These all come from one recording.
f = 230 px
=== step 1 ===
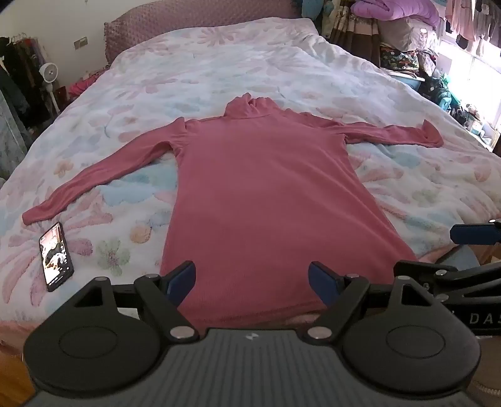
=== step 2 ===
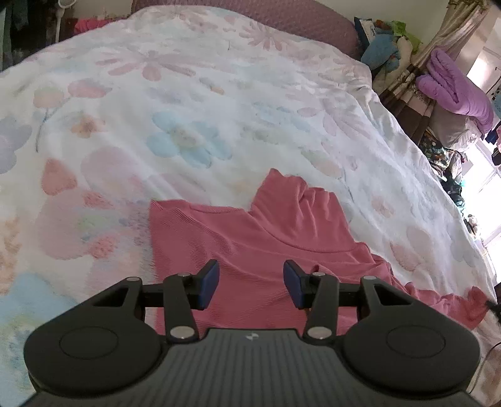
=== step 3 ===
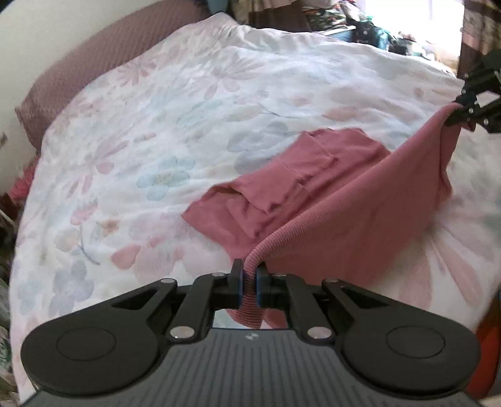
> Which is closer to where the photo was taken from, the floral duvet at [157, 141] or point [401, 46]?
The floral duvet at [157, 141].
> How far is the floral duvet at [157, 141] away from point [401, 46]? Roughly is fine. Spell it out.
Two hundred seventy centimetres.
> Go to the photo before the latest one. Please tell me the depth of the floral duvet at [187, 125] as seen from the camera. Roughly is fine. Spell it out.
Forty-two centimetres.
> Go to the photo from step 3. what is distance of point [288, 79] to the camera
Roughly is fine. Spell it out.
Sixty-nine centimetres.
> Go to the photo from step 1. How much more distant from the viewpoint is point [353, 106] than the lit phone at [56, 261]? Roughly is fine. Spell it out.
Thirty-three centimetres.
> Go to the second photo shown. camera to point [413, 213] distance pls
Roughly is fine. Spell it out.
Fifty-one centimetres.
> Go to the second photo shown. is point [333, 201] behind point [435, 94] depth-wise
No.
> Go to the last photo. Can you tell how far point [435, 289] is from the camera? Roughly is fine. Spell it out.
Twenty-three centimetres.
